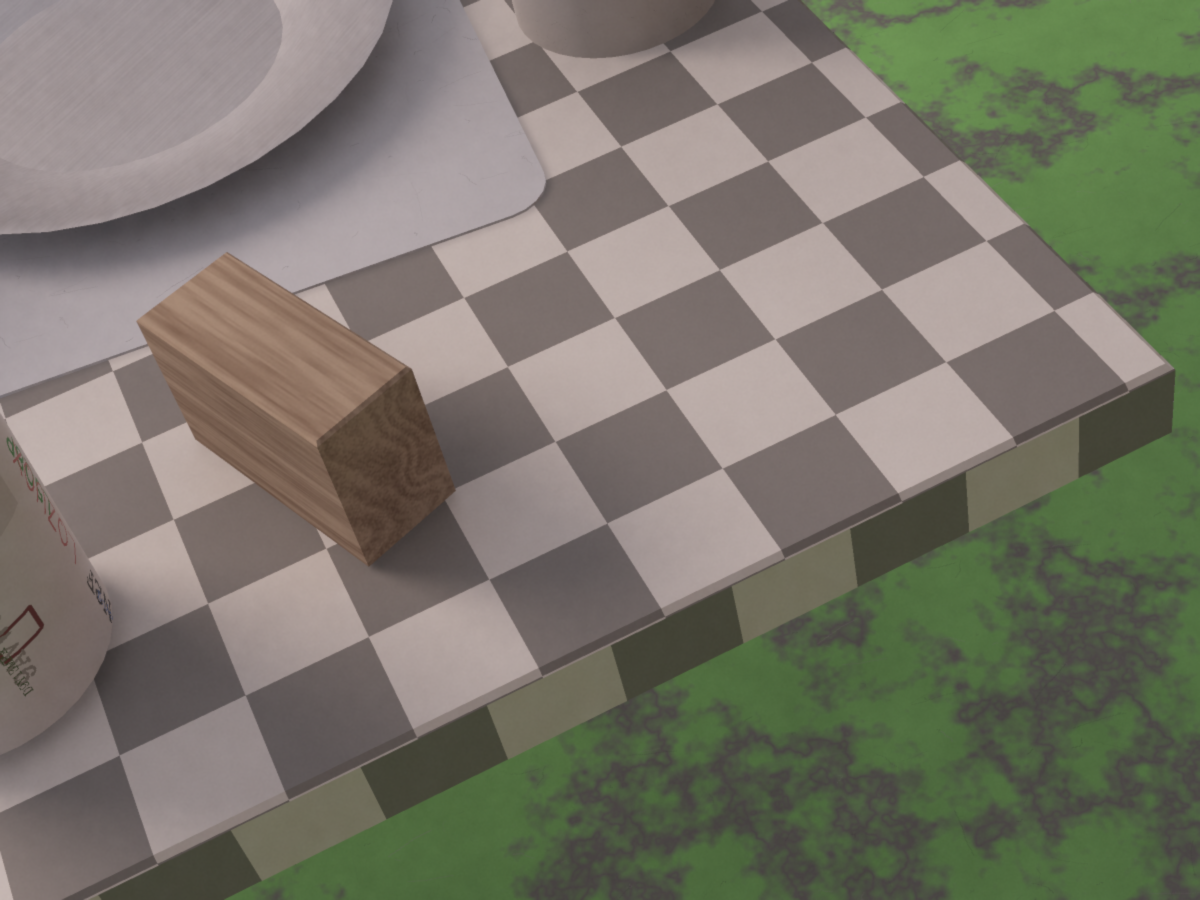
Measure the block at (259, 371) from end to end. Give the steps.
Physical span ≈ 9.2 cm
Edge pixels: (163, 301), (439, 503)
Span in pixels = √((439 − 163)² + (503 − 301)²) = 342 px
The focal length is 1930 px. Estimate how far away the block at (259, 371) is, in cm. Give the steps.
Depth = focal length × physical span / span in pixels = 1930 × 9.2 / 342 = 51.9 cm
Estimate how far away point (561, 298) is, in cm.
57.1
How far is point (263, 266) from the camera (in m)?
0.60
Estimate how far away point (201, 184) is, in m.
0.61
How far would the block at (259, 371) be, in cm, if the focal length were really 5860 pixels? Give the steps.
Depth = focal length × physical span / span in pixels = 5860 × 9.2 / 342 = 157.6 cm
